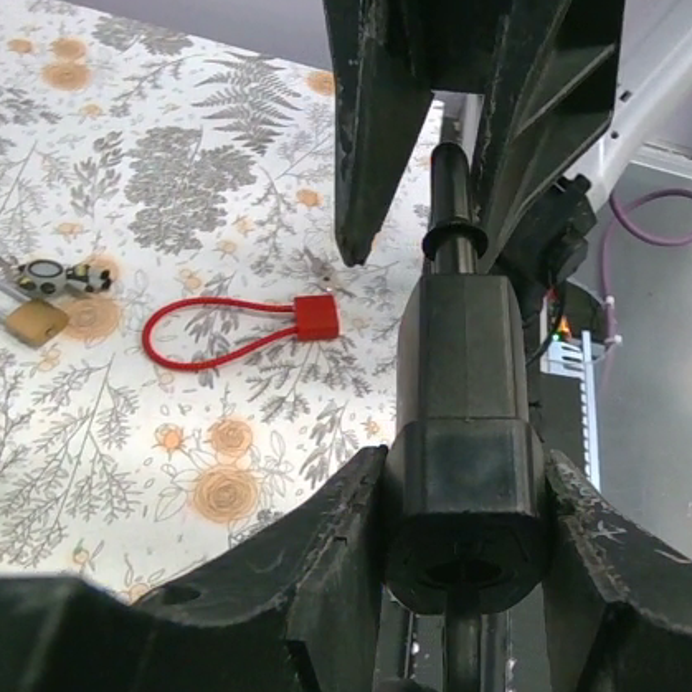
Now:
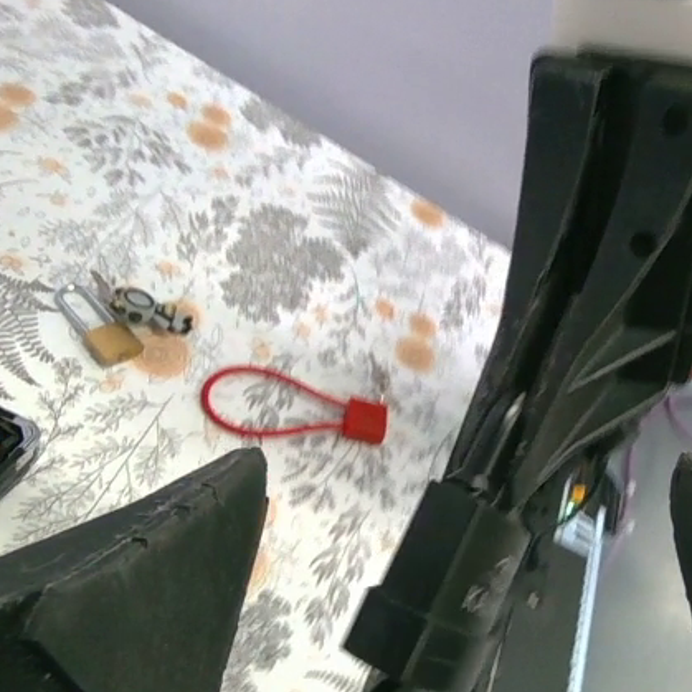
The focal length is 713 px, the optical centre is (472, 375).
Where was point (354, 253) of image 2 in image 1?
[259, 150]
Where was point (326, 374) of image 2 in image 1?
[264, 283]
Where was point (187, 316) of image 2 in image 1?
[103, 270]
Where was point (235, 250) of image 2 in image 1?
[133, 187]
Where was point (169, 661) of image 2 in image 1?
on the gripper
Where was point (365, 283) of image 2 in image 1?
[280, 177]
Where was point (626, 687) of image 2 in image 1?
[647, 492]
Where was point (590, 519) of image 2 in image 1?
[575, 343]
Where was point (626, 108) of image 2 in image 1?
moved
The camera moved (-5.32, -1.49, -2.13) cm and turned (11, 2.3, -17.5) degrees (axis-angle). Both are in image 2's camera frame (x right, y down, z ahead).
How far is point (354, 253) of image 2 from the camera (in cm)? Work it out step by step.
Same point in image 1: (259, 150)
Lens distortion: small
With the camera's turn undone = (259, 150) rotated by (-11, -2.3, 17.5) degrees = (294, 235)
Shift in x = 294 - 354 = -60 px
Pixels from centre = 294 - 472 = -178 px
Depth = (focal length · move right - pixels from centre · move ahead) / shift = (713 · (-5.32) - (-178) · (-2.13)) / (-60) = (-3793.16 - 379.14) / (-60) = -4172.3 / (-60) = 69.5 cm
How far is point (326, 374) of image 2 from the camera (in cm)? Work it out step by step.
Same point in image 1: (264, 283)
Lens distortion: small
With the camera's turn undone = (264, 283) rotated by (-11, -2.3, 17.5) degrees = (253, 356)
Shift in x = 253 - 326 = -73 px
Pixels from centre = 253 - 472 = -219 px
Depth = (focal length · move right - pixels from centre · move ahead) / shift = (713 · (-5.32) - (-219) · (-2.13)) / (-73) = (-3793.16 - 466.47) / (-73) = -4259.63 / (-73) = 58.4 cm
